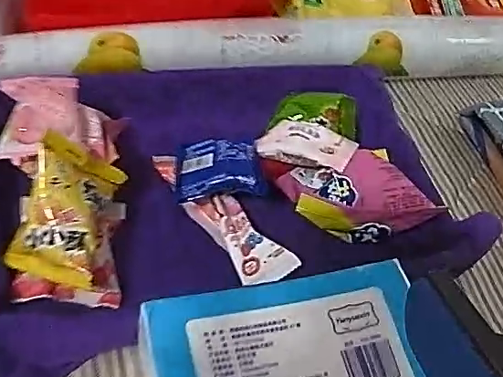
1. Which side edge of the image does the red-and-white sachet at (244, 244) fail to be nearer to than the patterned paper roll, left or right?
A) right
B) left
B
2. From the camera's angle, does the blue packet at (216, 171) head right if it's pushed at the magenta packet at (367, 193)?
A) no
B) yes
B
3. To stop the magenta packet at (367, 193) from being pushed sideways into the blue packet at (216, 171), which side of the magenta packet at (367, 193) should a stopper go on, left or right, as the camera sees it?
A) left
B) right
A
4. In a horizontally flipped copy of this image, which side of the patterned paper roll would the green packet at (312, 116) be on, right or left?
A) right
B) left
B
